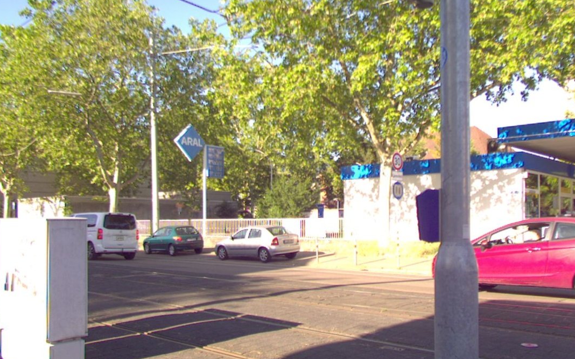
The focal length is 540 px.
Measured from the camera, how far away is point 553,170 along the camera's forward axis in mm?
24973

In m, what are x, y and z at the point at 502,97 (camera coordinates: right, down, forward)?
(8.07, -2.99, 20.04)

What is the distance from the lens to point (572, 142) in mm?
23131

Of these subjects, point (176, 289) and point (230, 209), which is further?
point (230, 209)

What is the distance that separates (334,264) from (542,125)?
10.3 metres

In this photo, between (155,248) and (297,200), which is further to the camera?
(297,200)

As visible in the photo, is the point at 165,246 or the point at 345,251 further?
the point at 165,246

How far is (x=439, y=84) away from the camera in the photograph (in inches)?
72.7

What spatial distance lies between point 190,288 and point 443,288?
5.31m

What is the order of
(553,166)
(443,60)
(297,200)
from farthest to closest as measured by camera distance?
(297,200), (553,166), (443,60)

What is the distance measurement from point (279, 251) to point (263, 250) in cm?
67

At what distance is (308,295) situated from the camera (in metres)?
9.61

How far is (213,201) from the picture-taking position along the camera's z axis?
57954mm

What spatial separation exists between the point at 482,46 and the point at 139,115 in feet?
109

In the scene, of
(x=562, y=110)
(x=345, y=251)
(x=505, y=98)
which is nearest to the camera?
(x=505, y=98)

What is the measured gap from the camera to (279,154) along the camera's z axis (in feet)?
187

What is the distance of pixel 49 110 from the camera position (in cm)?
3201

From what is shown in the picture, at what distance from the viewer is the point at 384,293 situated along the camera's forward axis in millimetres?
9987

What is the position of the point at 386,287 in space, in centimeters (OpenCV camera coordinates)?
(212, 224, 1133)

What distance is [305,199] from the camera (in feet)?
112

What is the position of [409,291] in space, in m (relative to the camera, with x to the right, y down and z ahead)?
(2.39, 2.13, 10.29)

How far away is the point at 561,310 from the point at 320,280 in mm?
5965

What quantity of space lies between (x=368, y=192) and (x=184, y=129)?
42.6ft
